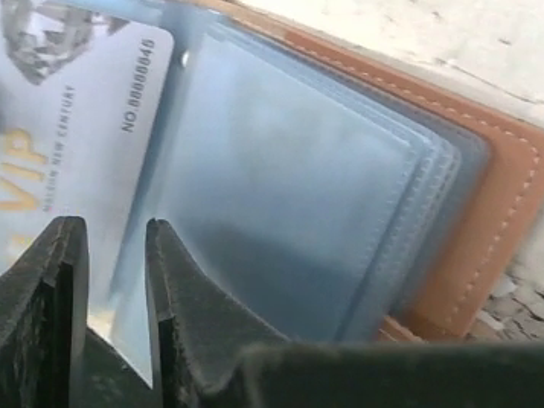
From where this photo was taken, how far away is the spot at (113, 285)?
182 mm

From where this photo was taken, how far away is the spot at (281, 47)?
142 mm

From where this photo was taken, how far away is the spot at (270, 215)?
145 mm

